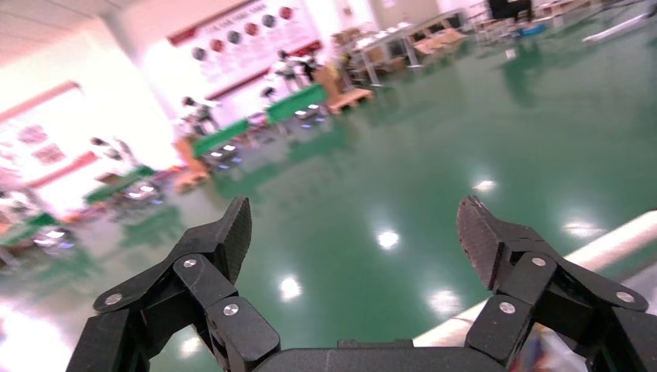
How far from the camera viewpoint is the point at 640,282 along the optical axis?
0.364m

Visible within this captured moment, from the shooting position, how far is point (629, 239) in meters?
0.382

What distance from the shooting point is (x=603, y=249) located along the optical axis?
0.383 meters
